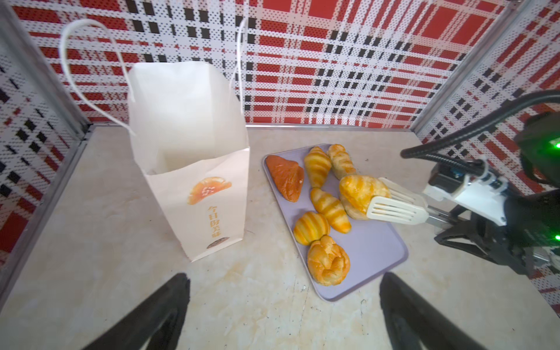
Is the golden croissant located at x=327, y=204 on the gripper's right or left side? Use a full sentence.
With respect to the fingers, the golden croissant located at x=327, y=204 is located on the right.
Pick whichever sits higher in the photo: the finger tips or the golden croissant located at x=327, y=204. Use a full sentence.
In the photo, the golden croissant located at x=327, y=204 appears higher than the finger tips.
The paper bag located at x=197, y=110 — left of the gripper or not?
yep
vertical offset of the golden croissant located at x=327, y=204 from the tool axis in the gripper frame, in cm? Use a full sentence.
For the arm to point straight at the golden croissant located at x=327, y=204, its up/down shift in the tool frame is 20 centimetres down.
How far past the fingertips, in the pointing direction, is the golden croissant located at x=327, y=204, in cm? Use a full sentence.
The approach-axis offset between the TCP and the golden croissant located at x=327, y=204 is 34 centimetres.
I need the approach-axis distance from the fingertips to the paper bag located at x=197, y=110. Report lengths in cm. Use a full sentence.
Moving straight along its axis, the tool tip reaches the level of the paper bag located at x=197, y=110 after 34 centimetres.
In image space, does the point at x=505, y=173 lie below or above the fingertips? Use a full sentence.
In the photo, the point at x=505, y=173 is above the fingertips.
